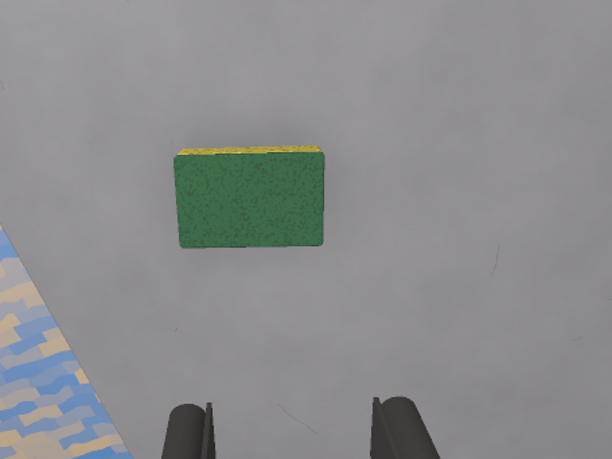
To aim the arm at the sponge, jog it 1.0 cm to the left and 1.6 cm up.
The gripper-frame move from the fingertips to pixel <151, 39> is 7.4 cm to the left, 10.9 cm up and 22.8 cm forward.
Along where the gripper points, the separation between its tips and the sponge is 18.9 cm.
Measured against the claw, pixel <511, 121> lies right.
